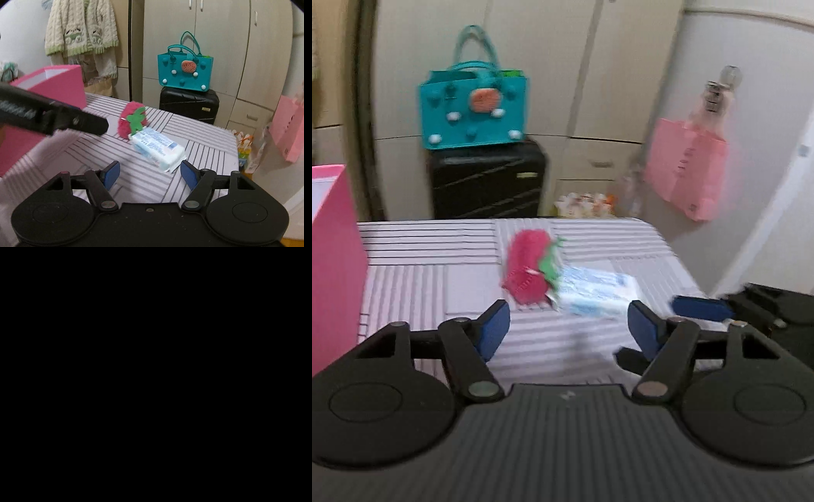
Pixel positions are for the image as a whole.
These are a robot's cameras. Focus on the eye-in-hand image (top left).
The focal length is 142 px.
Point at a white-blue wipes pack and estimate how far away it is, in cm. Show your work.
Location: (158, 148)
Edge pixels: (148, 159), (166, 136)
Apparent size = √((166 - 148)² + (159 - 136)²) = 29 px
Actual size ≈ 4.4 cm
Distance = focal length · actual size / apparent size = 142 · 4.4 / 29 = 21.5 cm
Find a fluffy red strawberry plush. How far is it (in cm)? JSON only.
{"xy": [131, 121], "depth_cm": 22.9}
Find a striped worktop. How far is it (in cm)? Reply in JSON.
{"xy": [199, 133], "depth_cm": 26.8}
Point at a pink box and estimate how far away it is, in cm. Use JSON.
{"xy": [63, 85], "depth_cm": 24.7}
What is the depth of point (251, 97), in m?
0.765
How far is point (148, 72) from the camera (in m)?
0.961
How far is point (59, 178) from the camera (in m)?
0.072
